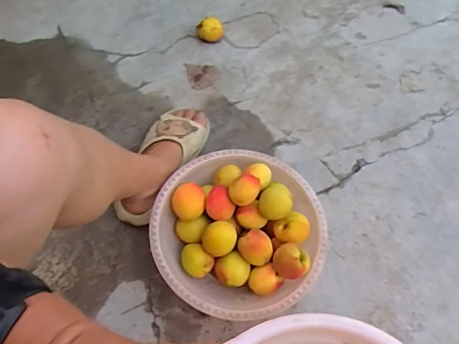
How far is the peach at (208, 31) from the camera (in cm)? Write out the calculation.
Endpoints: (196, 29), (223, 30)
Physical span ≈ 6.1 cm
Span in pixels = √((223 - 196)² + (30 - 29)²) = 27 px
Focal length ≈ 420 px
Distance = focal length · physical span / span in pixels = 420 · 6.1 / 27 = 94.9 cm
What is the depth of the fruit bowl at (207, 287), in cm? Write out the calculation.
Endpoints: (149, 235), (328, 235)
Physical span ≈ 29.5 cm
Span in pixels = 328 - 149 = 179 px
Distance = focal length · physical span / span in pixels = 420 · 29.5 / 179 = 69.2 cm
